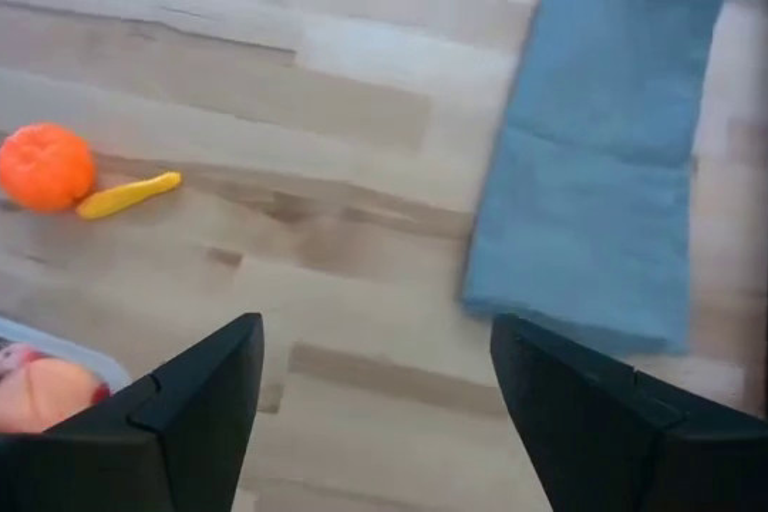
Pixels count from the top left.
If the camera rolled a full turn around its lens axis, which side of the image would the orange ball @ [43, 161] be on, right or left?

left

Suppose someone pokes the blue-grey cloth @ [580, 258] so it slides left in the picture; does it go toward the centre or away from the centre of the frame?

toward the centre

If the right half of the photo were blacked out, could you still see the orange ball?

yes

